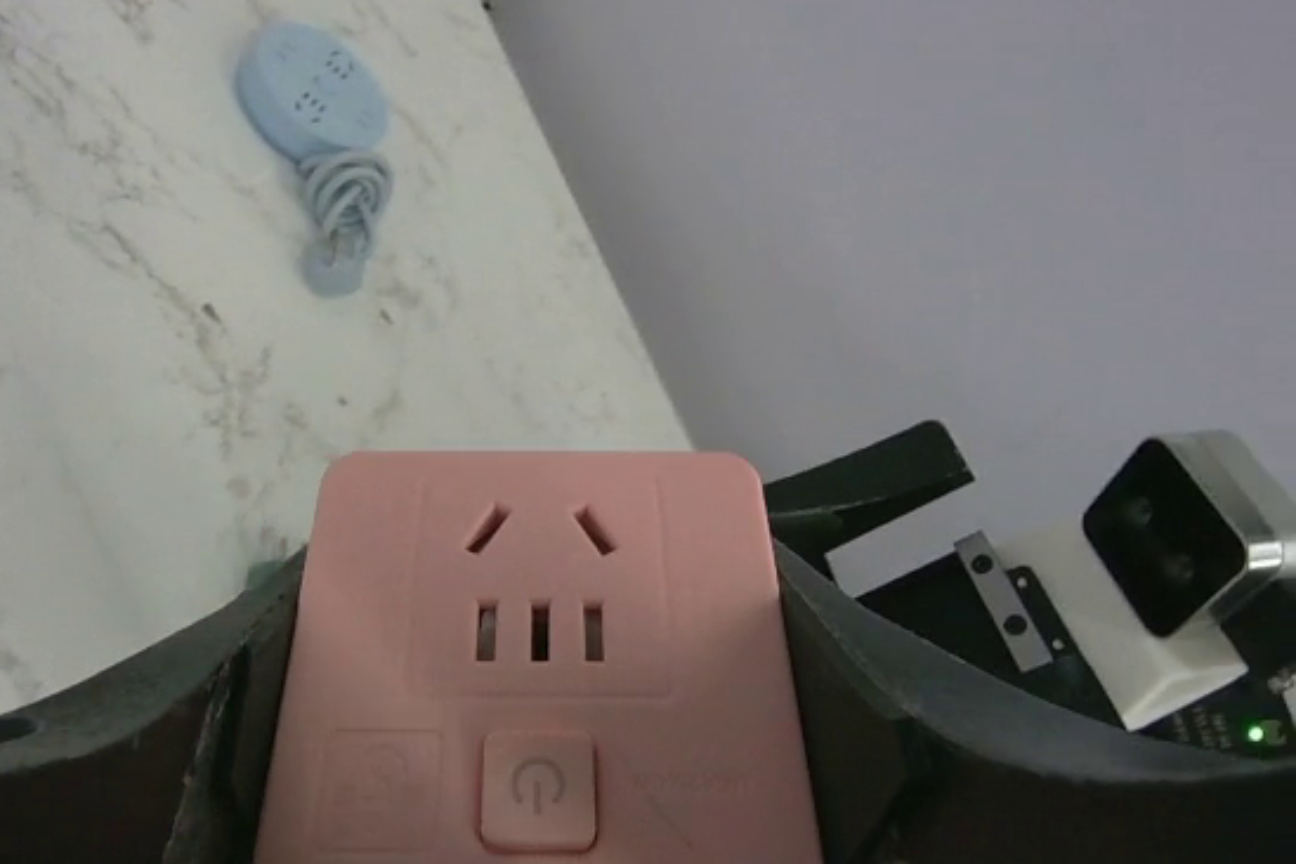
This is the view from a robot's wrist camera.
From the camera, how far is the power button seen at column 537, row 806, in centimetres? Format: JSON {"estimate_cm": 9.5}
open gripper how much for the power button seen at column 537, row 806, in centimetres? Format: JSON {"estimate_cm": 1.2}
